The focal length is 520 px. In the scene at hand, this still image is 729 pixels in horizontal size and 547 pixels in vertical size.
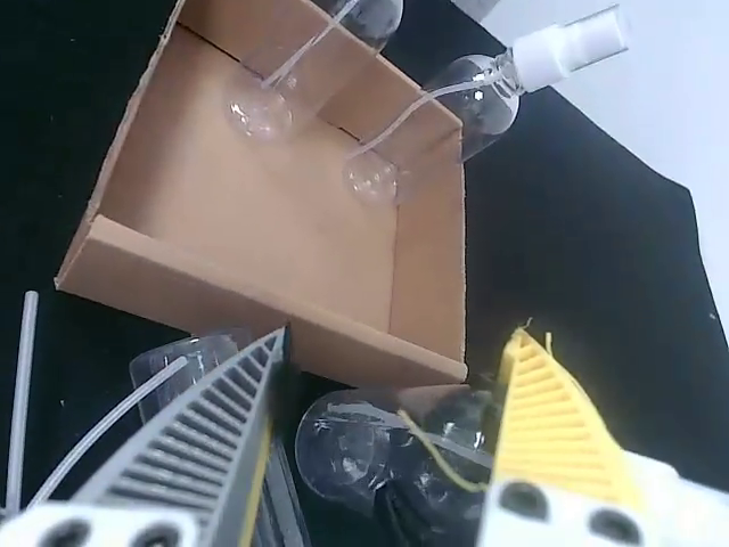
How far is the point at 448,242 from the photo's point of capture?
0.897 ft

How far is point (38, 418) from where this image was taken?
16.7 cm

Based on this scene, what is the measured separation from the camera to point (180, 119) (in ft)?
0.820

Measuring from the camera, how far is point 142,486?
0.081 metres

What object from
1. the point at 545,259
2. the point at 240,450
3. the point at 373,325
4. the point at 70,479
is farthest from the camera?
the point at 545,259

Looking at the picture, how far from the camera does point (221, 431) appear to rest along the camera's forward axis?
3.75 inches

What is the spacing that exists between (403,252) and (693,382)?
35.2 cm

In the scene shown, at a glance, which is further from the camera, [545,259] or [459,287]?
[545,259]

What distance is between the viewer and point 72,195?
0.657 feet

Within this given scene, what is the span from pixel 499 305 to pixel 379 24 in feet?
0.647

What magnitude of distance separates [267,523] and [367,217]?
169mm

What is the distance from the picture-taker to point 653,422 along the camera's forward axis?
40.4 centimetres

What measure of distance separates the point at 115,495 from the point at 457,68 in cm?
23.6

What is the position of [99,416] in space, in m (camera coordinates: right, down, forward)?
(-0.087, 0.052, 0.178)

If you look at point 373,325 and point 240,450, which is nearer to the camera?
point 240,450

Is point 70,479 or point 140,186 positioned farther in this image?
point 140,186

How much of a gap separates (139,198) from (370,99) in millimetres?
132

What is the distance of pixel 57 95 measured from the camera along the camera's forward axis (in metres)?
0.213

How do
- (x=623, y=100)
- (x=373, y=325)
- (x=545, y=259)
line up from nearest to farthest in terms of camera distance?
(x=373, y=325) < (x=545, y=259) < (x=623, y=100)

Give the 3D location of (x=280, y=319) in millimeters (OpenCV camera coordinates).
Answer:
(-26, 19, 188)

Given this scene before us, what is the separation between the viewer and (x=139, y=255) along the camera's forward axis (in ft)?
0.523

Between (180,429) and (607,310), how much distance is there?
413 millimetres

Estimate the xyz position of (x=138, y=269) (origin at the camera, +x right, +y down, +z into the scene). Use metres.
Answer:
(-0.069, 0.001, 0.166)
